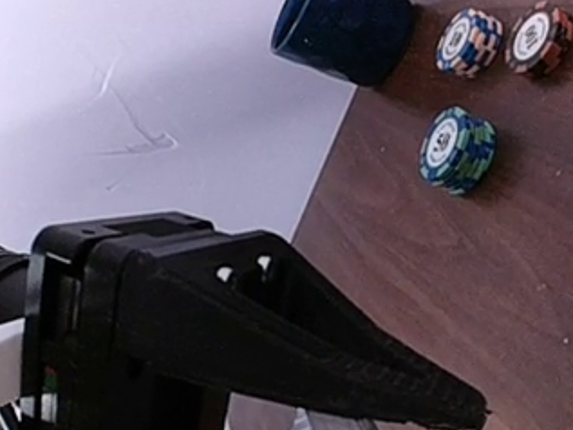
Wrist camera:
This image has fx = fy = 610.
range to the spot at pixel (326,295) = 0.154m
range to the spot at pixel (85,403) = 0.128m
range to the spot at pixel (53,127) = 0.559m
